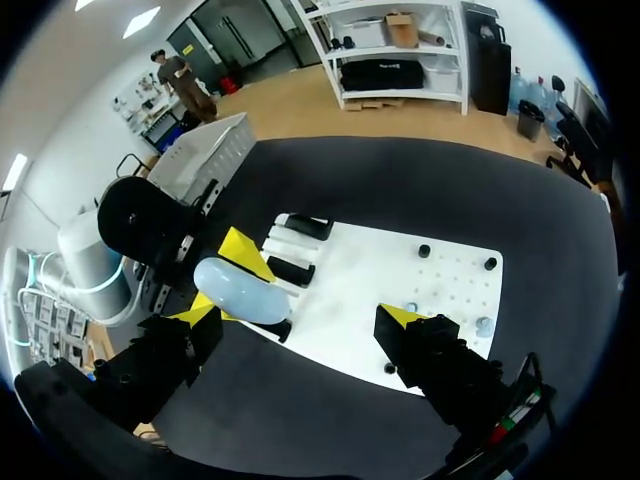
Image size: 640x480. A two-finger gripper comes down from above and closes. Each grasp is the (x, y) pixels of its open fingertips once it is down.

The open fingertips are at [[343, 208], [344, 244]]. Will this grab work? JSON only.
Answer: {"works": false, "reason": "slips"}

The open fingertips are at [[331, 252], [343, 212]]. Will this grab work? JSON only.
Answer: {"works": false, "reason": "slips"}

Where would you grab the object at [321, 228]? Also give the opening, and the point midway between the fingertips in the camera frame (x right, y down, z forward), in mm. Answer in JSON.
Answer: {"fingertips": [[305, 246], [317, 214]], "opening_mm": 44, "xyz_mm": [6, -4, 259]}

